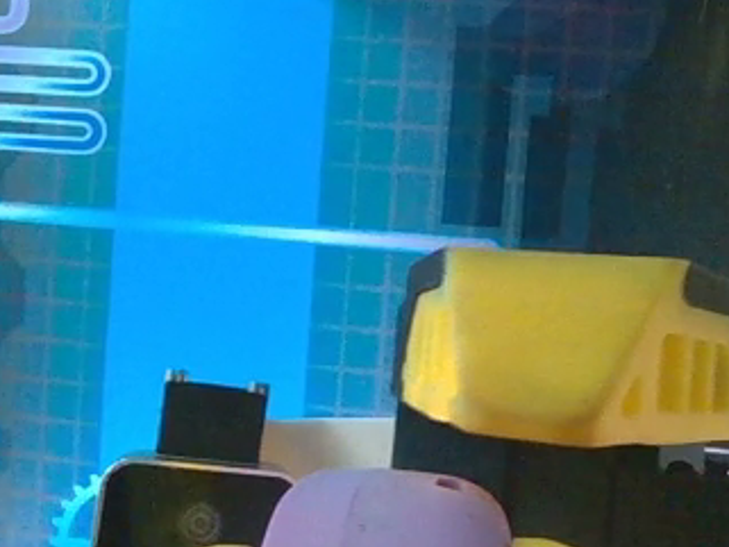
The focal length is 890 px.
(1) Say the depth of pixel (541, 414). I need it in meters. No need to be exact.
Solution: I'd say 0.11 m.
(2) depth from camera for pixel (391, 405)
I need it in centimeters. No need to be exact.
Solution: 80 cm, roughly.
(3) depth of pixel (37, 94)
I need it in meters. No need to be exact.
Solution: It's roughly 0.83 m from the lens.
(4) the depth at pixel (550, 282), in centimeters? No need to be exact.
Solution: Maybe 11 cm.
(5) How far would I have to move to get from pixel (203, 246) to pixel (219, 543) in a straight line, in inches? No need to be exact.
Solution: Roughly 26 in in a straight line.
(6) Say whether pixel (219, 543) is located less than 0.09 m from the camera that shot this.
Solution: no
